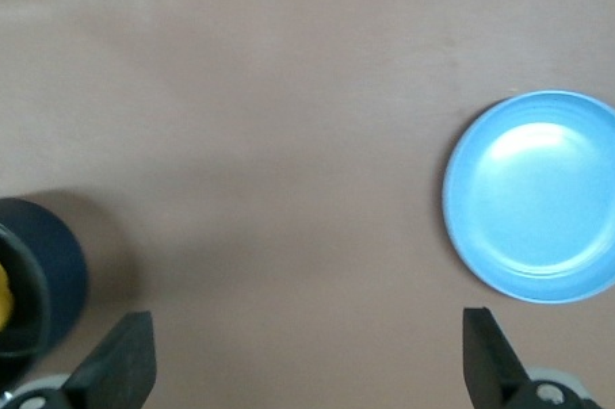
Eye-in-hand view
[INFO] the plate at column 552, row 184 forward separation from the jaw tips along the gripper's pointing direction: 12.9 inches.
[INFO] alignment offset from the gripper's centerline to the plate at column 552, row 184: Right by 8.3 inches and down by 1.3 inches.
